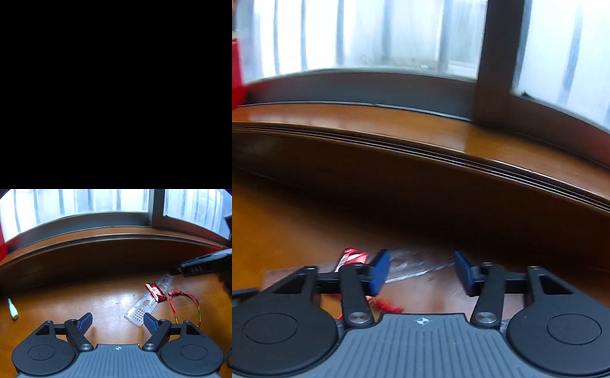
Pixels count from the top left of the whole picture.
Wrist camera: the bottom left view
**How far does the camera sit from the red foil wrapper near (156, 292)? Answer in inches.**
8.7

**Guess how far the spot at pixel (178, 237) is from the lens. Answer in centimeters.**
25.7

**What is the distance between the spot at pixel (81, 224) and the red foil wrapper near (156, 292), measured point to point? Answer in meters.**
0.303

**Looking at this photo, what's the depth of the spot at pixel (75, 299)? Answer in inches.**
8.4

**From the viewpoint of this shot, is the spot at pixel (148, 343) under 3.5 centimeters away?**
no

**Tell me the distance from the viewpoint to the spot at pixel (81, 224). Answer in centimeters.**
29.6

